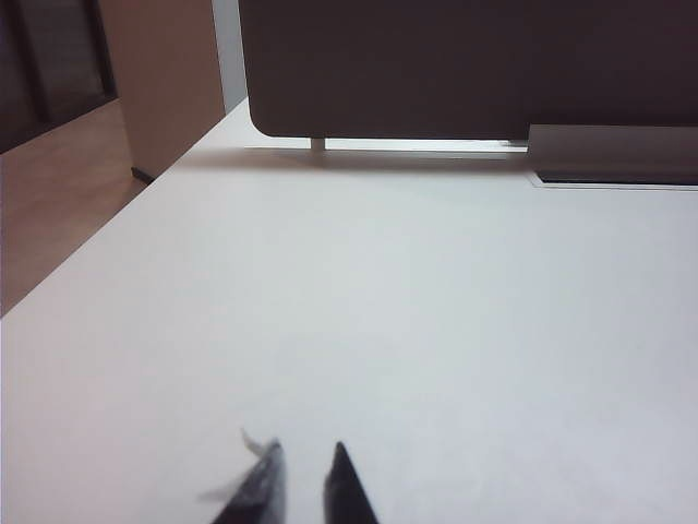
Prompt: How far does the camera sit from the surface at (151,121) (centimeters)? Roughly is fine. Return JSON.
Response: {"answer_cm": 223}

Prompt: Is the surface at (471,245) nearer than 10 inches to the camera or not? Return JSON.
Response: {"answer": false}

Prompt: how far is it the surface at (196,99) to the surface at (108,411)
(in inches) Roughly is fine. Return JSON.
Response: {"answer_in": 72}

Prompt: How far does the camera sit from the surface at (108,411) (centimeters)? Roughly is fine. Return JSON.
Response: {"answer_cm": 31}

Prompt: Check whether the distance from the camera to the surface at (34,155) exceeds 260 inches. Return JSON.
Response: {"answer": false}

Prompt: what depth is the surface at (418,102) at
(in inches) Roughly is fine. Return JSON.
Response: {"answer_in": 29}

